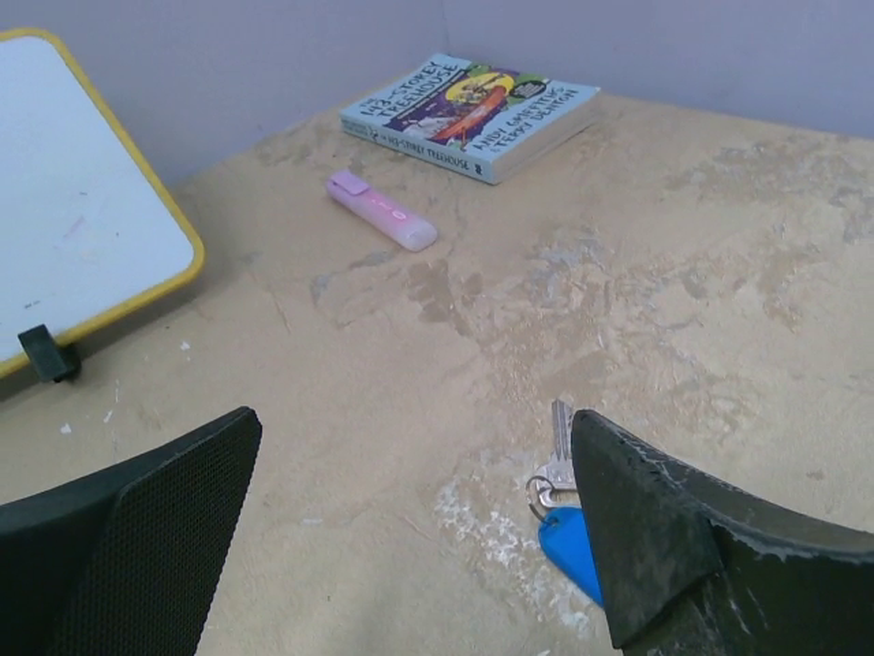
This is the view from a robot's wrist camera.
Which would a tape measure from the camera show a bigger reading for, the book at <474, 119> or the blue tag at <563, 533>?
=> the book
Asked which side of the pink marker at <389, 217> the blue tag at <563, 533> is on, which answer would be a lie, right or left?
=> left
A person faces the camera. To push the pink marker at <389, 217> toward the blue tag at <563, 533>, which way should they slide it, their right or left?
=> left
Assuming they are the same real size, which would fill more of this camera's frame, the book at <474, 119> or the blue tag at <563, 533>?
=> the blue tag
